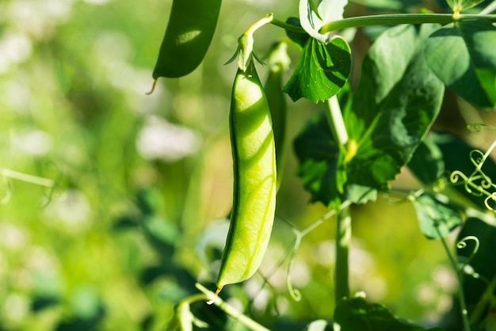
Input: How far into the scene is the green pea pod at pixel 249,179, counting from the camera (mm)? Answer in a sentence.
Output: Along the camera's viewing axis, the green pea pod at pixel 249,179 is 267 mm out.
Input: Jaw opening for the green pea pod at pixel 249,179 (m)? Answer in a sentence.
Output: To fit around the green pea pod at pixel 249,179, the fingers should spread 0.012 m.
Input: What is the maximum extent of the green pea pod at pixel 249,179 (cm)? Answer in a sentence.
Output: The longest side of the green pea pod at pixel 249,179 is approximately 6.6 cm.
